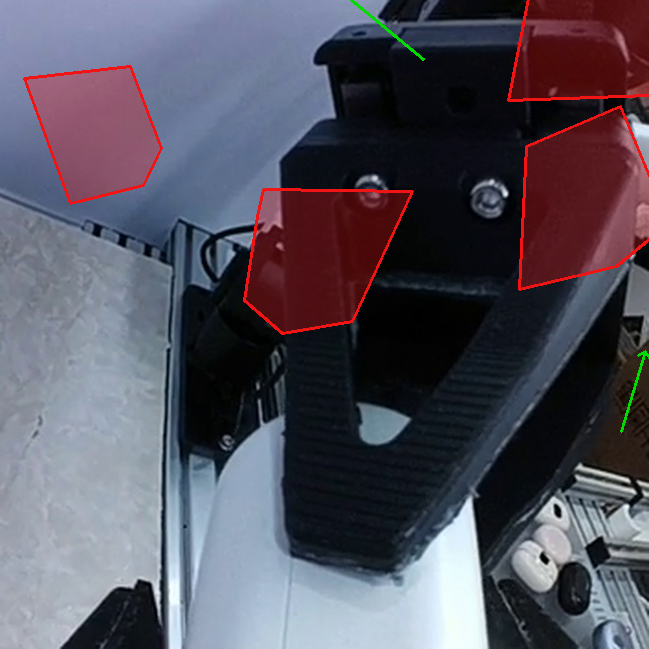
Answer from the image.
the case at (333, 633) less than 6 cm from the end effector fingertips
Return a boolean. True
